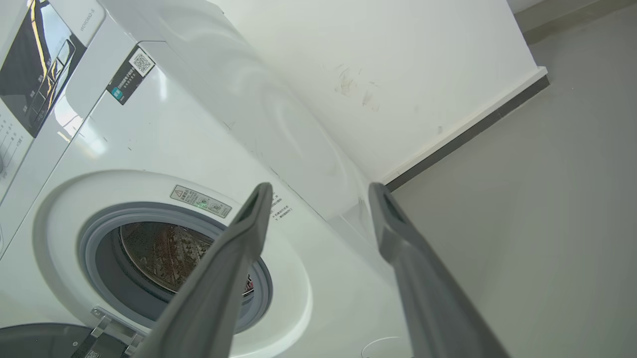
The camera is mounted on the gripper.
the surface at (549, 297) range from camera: 44.4 cm
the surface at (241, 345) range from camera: 53.0 cm
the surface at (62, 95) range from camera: 27.5 cm
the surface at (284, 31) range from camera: 77.7 cm
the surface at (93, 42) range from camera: 25.2 cm
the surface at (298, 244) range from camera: 36.9 cm
